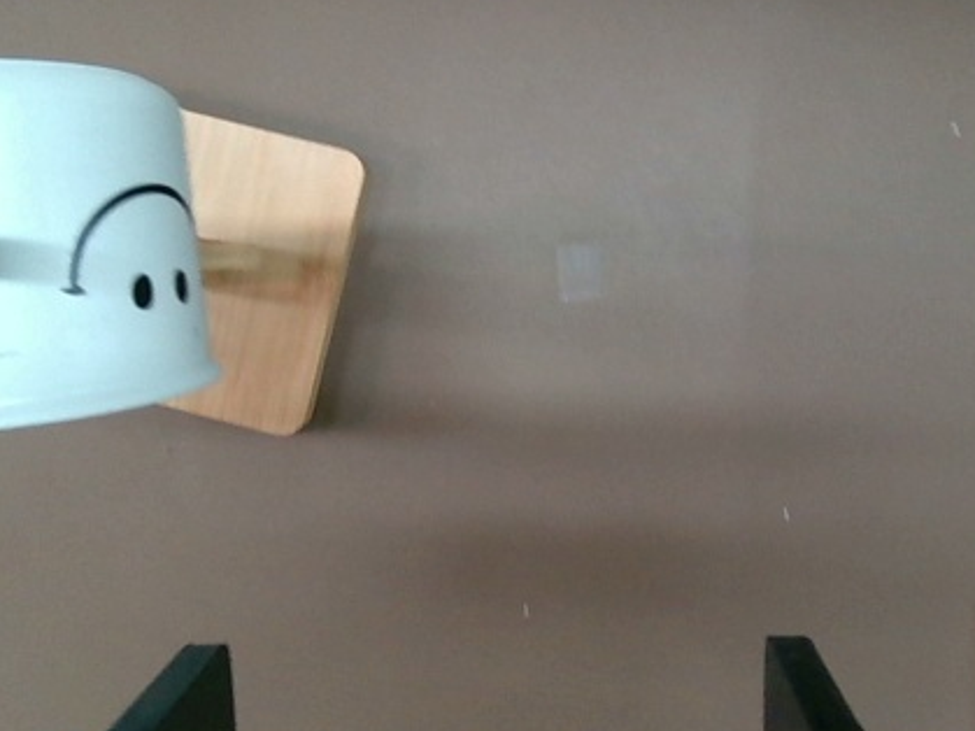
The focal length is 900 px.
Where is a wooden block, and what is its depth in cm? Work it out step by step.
Position in the image: (282, 194)
Edges: (217, 416), (278, 134)
Span in pixels = sqrt((278 - 217)^2 + (416 - 134)^2) = 289 px
Actual span: about 15.8 cm
Depth = focal length * actual span / span in pixels = 900 * 15.8 / 289 = 49.2 cm
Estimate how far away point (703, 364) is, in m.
0.494
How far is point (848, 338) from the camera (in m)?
0.490
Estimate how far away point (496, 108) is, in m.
0.493
